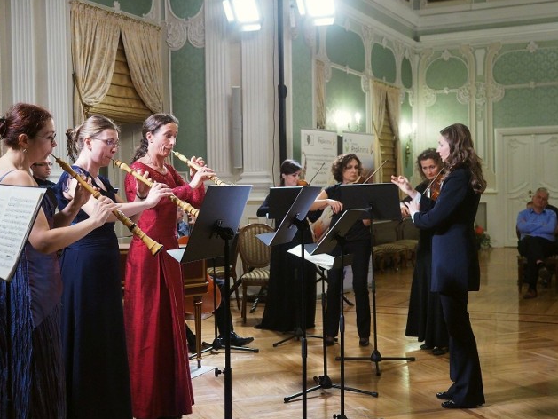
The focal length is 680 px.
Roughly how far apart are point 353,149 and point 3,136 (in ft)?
24.8

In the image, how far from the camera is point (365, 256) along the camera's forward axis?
541 cm

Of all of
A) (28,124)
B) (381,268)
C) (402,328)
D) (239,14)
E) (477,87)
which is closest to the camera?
(28,124)

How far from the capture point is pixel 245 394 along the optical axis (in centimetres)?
428

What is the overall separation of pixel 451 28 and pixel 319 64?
16.0 ft

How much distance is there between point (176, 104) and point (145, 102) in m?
0.49

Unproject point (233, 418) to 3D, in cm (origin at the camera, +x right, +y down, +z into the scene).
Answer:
(-25, 117, 383)

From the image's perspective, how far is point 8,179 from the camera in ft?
8.12

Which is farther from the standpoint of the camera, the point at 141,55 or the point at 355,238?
the point at 141,55

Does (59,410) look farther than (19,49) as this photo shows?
No

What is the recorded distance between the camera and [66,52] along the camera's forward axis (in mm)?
6818

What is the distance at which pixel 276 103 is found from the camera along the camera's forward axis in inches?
312

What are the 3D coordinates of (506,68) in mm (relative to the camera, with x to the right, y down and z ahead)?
(4398, -2723, 13278)

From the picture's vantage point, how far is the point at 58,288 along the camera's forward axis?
2633mm

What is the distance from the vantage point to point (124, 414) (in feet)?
10.5

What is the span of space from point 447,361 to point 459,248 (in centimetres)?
147

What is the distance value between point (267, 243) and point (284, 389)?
114cm

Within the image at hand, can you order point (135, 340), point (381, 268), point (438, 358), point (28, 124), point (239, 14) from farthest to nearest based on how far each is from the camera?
1. point (381, 268)
2. point (239, 14)
3. point (438, 358)
4. point (135, 340)
5. point (28, 124)

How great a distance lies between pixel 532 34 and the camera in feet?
42.7

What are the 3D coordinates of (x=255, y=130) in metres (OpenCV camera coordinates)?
(-0.28, -0.90, 7.88)

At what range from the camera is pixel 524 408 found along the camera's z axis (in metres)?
3.91

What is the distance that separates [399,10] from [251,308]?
766 centimetres

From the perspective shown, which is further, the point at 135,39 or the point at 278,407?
the point at 135,39
